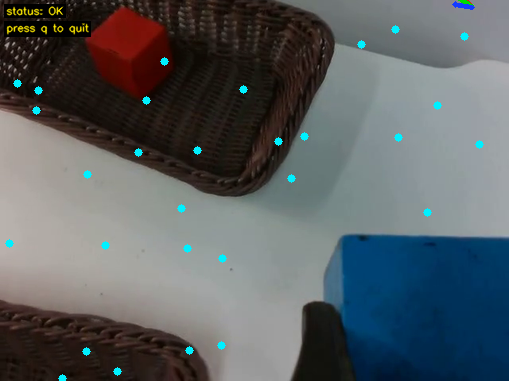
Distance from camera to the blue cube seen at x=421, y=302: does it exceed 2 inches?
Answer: Yes
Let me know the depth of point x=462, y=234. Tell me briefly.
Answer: By my estimate, point x=462, y=234 is 16.0 inches from the camera.
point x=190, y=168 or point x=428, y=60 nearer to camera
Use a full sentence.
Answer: The nearer to the camera, of point x=190, y=168 and point x=428, y=60, is point x=190, y=168.
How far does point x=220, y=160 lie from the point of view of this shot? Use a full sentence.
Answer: From where the picture was taken, point x=220, y=160 is about 16.7 inches away.
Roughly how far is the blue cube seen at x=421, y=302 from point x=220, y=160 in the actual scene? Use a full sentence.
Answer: The 3D distance between the blue cube seen at x=421, y=302 and point x=220, y=160 comes to 13.1 inches.
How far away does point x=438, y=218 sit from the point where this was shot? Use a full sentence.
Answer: The estimated depth of point x=438, y=218 from the camera is 16.3 inches.
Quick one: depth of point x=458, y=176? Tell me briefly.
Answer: Looking through the camera, point x=458, y=176 is about 17.0 inches away.
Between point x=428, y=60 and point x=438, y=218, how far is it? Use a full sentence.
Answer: The actual distance between point x=438, y=218 and point x=428, y=60 is close to 7.6 inches.
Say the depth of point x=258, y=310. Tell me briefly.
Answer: The scene depth at point x=258, y=310 is 15.0 inches.
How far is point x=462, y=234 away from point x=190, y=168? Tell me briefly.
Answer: The distance separating point x=462, y=234 and point x=190, y=168 is roughly 9.2 inches.
